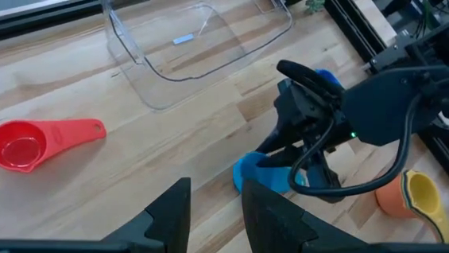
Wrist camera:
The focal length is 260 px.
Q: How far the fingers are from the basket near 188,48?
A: 38.9 cm
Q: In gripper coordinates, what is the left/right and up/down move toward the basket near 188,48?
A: left by 2.5 cm, up by 6.2 cm
